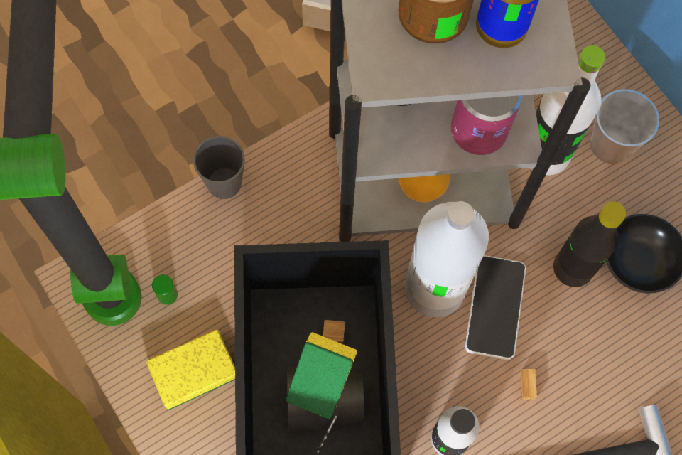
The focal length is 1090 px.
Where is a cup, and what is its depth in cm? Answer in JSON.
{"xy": [623, 125], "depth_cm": 164.3}
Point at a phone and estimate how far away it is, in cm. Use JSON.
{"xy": [496, 308], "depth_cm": 155.2}
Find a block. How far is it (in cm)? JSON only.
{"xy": [528, 384], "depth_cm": 150.7}
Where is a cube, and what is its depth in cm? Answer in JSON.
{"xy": [334, 330], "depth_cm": 151.3}
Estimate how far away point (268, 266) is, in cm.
145.9
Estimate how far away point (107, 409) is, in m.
2.319
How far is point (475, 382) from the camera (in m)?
1.524
